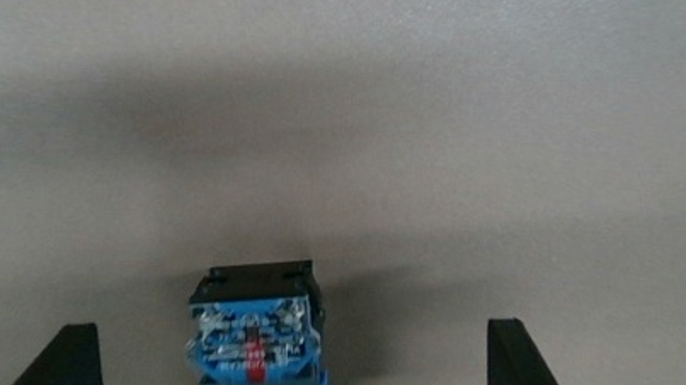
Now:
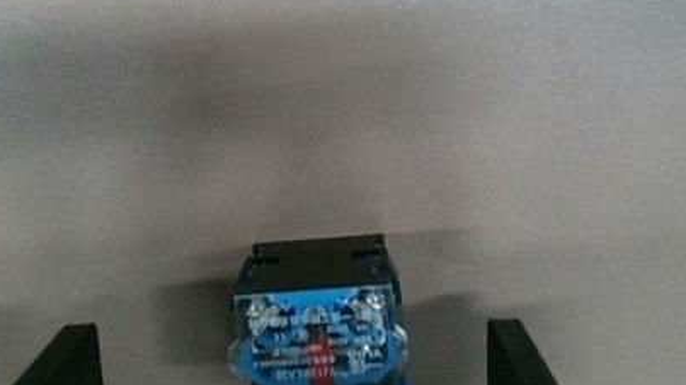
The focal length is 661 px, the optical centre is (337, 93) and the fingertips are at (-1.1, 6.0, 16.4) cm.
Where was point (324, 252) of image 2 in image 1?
[263, 273]
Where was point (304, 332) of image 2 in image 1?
[241, 333]
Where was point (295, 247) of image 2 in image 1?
[241, 270]
